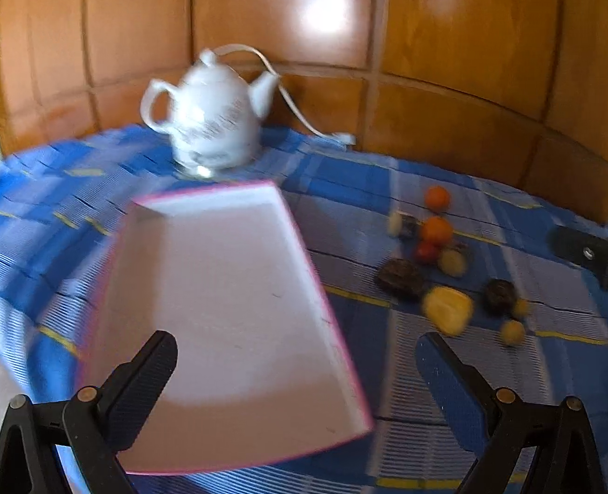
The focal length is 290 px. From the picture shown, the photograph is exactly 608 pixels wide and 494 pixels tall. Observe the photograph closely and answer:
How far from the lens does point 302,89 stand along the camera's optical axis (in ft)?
1.643

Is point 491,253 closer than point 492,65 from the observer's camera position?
Yes

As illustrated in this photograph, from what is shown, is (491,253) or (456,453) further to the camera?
(491,253)

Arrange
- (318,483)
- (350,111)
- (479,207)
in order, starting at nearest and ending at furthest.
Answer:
(318,483)
(479,207)
(350,111)

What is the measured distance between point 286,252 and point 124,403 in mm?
231

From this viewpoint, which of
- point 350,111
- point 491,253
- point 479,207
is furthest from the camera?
point 350,111

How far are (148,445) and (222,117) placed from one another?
39.6 centimetres

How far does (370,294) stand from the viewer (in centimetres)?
25.8

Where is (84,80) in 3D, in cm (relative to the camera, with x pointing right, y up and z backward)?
(-62.1, 48.1, -53.1)

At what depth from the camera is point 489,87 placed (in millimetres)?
398

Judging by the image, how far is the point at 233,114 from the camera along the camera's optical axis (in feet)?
1.236

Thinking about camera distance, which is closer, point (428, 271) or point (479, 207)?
point (428, 271)

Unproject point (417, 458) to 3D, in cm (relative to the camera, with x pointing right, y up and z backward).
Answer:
(7.8, -14.2, -14.3)

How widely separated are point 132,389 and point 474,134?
0.622 m

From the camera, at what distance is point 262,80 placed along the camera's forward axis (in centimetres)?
38.9

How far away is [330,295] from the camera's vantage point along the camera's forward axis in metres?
0.252

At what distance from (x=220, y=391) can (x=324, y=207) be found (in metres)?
0.252

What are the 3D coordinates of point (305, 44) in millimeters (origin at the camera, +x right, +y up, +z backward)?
(5, 379, -439)

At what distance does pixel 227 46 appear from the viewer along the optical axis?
0.460 metres

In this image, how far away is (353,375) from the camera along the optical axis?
0.164 meters

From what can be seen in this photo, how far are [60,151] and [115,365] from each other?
71.7 centimetres

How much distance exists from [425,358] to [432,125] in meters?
0.518

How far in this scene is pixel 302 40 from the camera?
434mm
